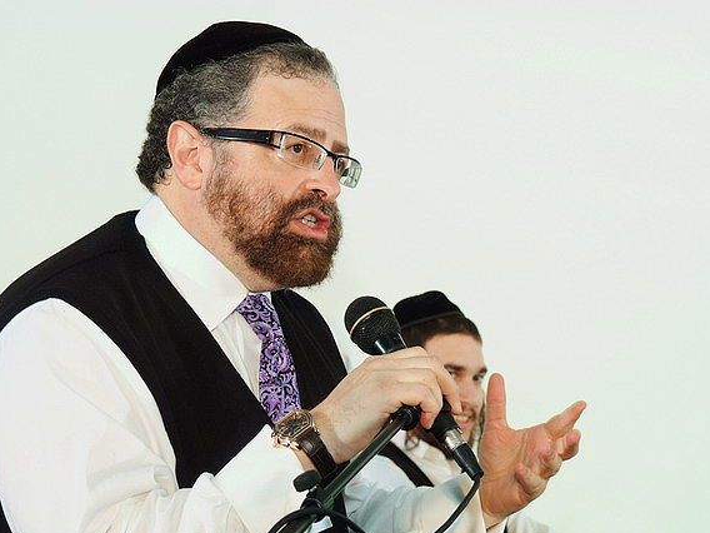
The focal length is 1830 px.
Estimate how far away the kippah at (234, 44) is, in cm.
184.0
